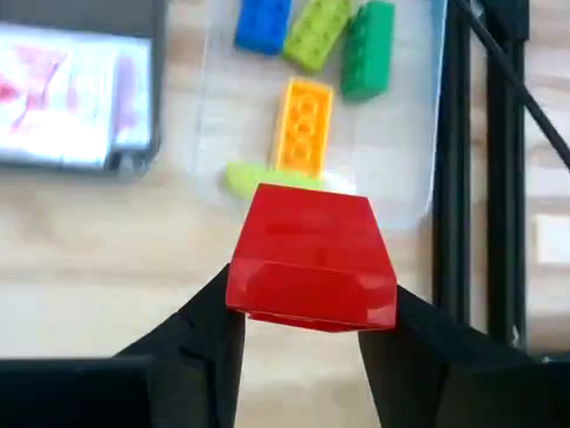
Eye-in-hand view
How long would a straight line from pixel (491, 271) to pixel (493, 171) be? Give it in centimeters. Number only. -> 8.4
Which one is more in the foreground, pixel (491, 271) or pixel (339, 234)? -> pixel (339, 234)
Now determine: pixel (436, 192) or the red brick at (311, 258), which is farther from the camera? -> pixel (436, 192)
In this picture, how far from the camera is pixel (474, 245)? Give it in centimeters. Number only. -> 32.3
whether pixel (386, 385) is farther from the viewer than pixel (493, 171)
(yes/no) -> no
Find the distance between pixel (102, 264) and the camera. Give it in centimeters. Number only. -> 24.4
